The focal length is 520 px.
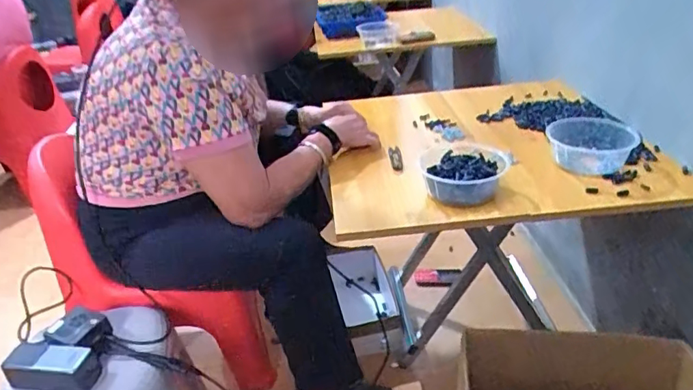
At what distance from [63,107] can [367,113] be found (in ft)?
5.824

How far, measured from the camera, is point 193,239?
1028 mm

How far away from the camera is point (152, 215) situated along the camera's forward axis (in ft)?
3.310

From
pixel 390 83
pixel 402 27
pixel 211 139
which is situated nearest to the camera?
pixel 211 139

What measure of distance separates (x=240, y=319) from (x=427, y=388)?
1.484 ft

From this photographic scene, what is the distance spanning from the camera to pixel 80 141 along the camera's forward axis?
1012 millimetres

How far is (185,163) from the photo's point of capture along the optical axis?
0.937 metres

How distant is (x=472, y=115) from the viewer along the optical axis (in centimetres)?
115.2

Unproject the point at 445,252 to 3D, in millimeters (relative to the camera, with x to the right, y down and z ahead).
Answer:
(301, 174, 1594)

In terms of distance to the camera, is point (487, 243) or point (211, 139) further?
point (487, 243)

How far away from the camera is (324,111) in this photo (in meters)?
1.180

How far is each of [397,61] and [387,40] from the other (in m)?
0.539

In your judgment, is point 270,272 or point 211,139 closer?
point 211,139

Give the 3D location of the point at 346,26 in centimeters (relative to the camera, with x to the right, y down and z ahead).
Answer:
(0.1, -68.3, 212.1)

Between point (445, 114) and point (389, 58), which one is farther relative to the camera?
point (389, 58)

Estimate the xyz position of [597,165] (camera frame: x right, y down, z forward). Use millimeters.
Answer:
(429, -50, 894)

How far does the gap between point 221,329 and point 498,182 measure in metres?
0.659

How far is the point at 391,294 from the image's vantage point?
57.20 inches

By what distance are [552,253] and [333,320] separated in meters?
0.697

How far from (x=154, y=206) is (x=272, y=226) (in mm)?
226

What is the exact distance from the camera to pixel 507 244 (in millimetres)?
1621

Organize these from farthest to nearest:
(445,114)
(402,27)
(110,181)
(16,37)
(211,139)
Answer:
(16,37) > (402,27) > (445,114) > (110,181) > (211,139)

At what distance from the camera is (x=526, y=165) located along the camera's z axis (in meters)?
0.943
